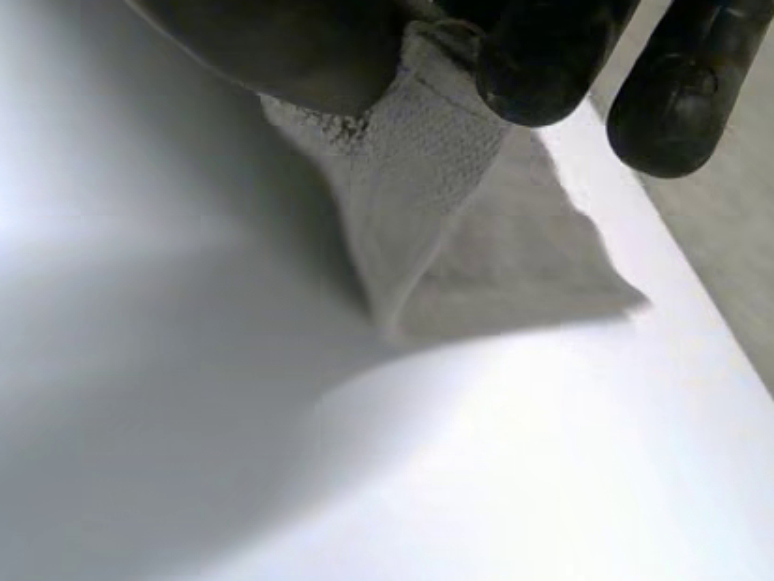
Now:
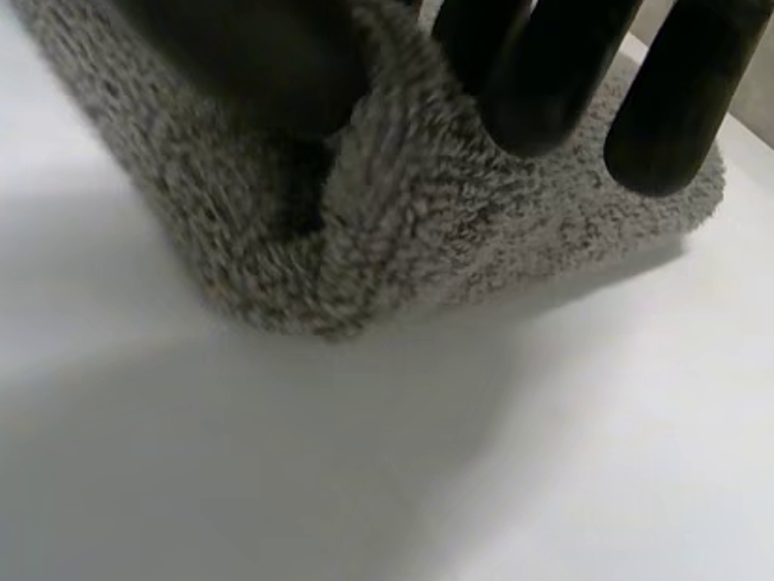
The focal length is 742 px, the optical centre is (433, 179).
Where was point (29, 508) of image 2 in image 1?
out of view
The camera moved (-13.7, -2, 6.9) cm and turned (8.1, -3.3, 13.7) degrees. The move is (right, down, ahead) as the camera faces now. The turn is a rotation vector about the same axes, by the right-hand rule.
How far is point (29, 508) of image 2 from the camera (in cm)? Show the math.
Same point in image 1: out of view, so can't triangulate
Estimated depth ~ 11.3 cm
